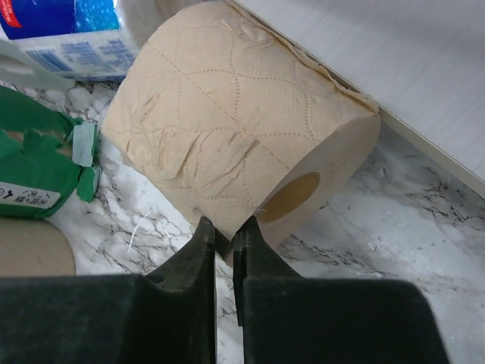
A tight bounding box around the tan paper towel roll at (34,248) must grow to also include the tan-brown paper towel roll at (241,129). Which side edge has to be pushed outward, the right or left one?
right

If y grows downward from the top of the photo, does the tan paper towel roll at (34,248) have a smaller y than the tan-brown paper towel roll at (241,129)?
no

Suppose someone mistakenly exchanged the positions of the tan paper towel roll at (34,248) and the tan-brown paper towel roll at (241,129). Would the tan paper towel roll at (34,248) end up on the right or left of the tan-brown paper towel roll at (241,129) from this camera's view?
right

